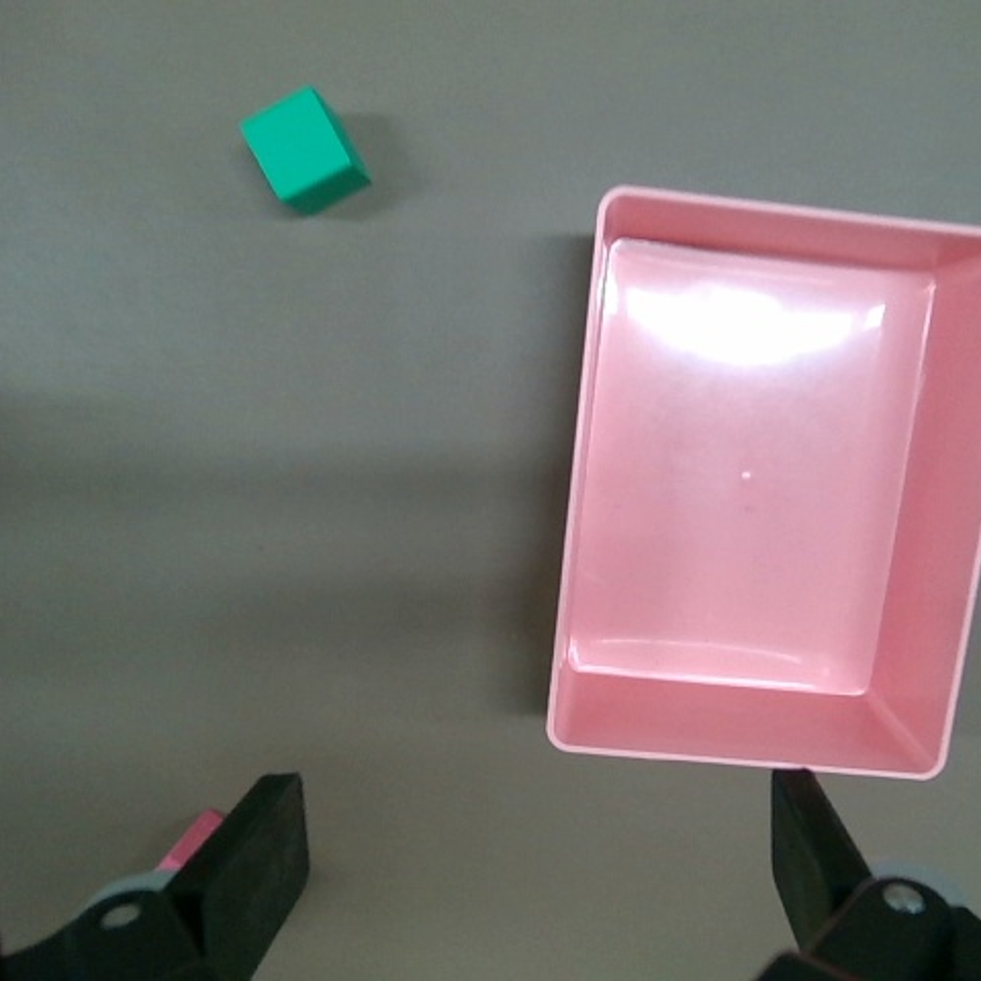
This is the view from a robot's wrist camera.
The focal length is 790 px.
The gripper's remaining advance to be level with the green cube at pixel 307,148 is 323 mm.
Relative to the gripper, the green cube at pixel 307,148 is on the left.
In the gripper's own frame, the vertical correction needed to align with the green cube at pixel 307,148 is 225 mm up.
